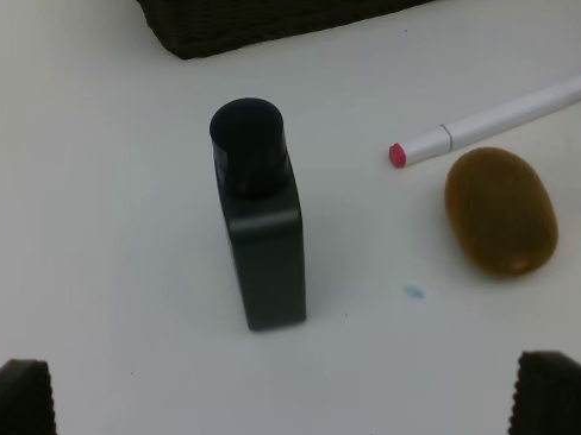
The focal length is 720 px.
To check whether a tray fits between them, you run a ruler from the brown kiwi toward the dark green pump bottle at (257, 218). Which way in the picture does it point, right or left?
Left.
Suppose the image is mirrored so that its top and bottom trade places. Is the brown kiwi then on the left or right side?
Right.
